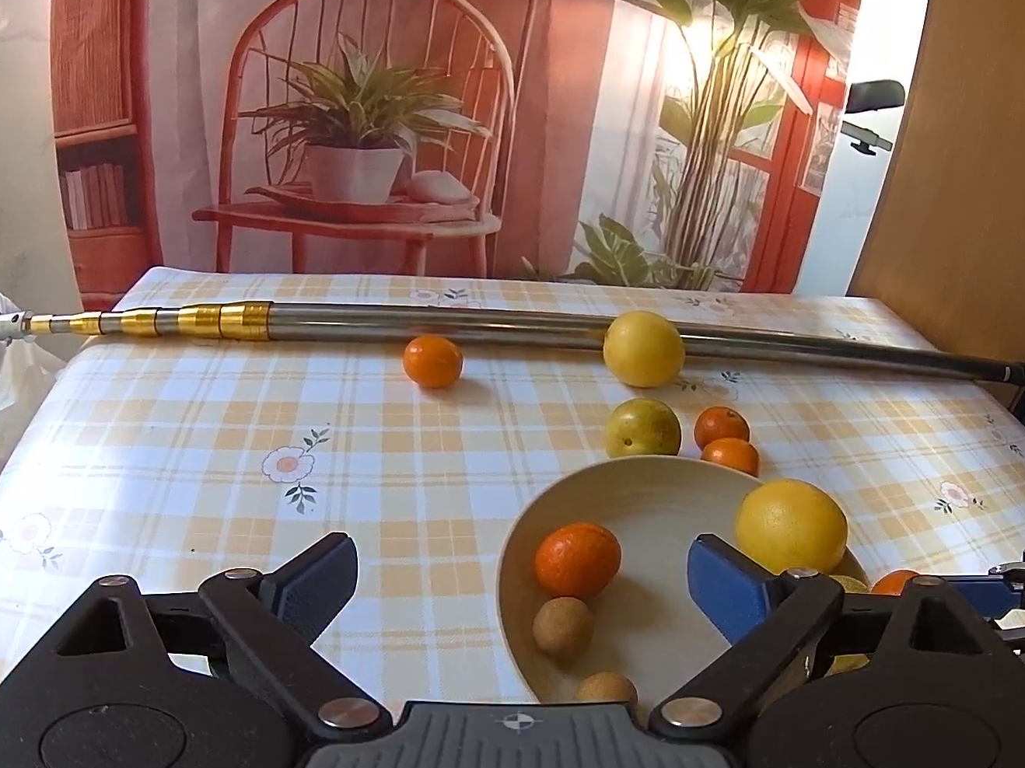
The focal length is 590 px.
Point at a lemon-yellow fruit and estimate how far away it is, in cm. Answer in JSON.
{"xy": [645, 353], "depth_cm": 40.2}
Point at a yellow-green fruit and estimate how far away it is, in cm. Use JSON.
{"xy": [640, 423], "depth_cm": 32.8}
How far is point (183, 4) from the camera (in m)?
0.55
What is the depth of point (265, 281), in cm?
50.7
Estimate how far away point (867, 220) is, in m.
1.12
